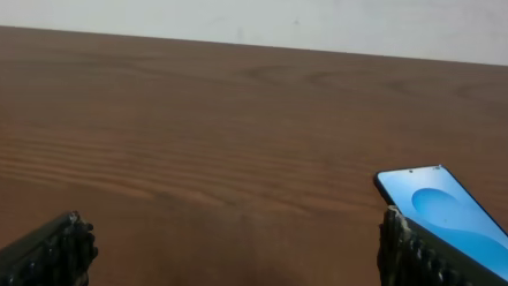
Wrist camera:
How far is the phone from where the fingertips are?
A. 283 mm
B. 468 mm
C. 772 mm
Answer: A.
